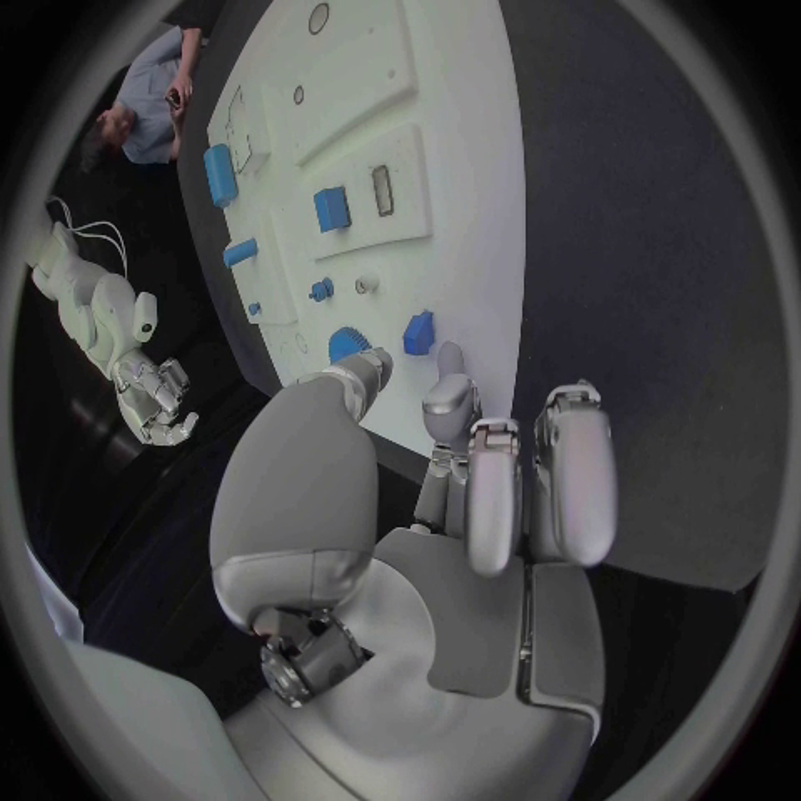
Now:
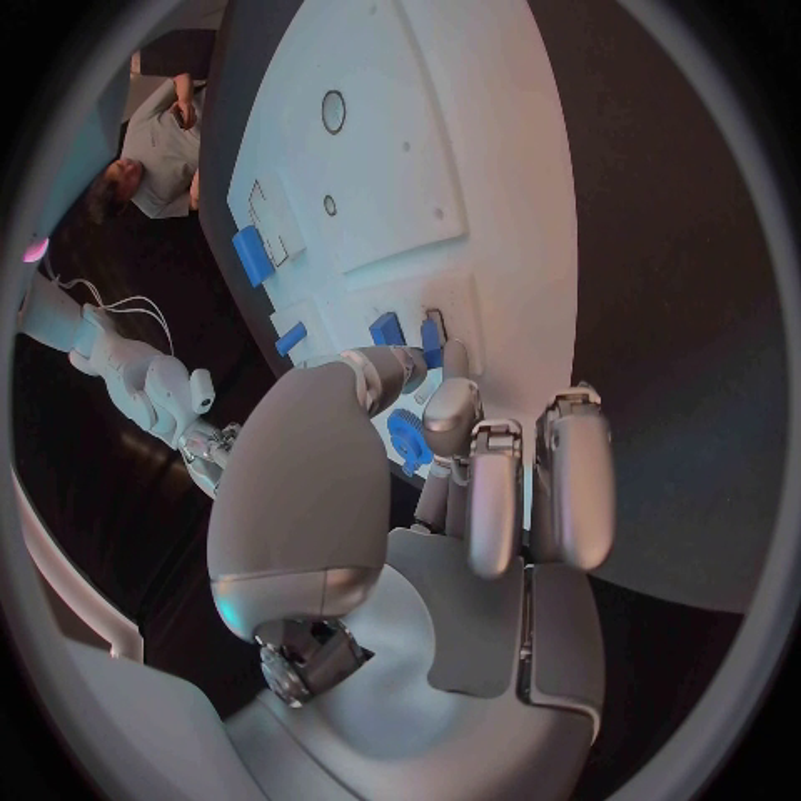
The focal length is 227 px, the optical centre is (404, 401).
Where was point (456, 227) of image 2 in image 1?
[405, 81]
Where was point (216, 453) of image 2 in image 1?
[147, 378]
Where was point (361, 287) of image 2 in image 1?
[314, 175]
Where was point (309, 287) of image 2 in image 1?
[267, 197]
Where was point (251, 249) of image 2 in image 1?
[219, 165]
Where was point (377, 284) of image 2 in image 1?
[330, 164]
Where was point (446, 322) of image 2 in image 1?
[391, 178]
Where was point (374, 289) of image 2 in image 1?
[326, 168]
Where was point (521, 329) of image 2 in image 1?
[468, 174]
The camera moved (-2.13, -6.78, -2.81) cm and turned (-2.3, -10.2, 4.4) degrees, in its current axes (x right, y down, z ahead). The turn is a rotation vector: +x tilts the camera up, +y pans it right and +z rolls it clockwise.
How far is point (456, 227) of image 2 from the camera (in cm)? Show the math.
In image 1: (405, 81)
Lens distortion: too large to triangulate
Depth ≈ 9.2 cm
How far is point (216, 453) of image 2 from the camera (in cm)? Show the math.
In image 1: (147, 378)
Lens distortion: too large to triangulate
Depth ≈ 26.0 cm
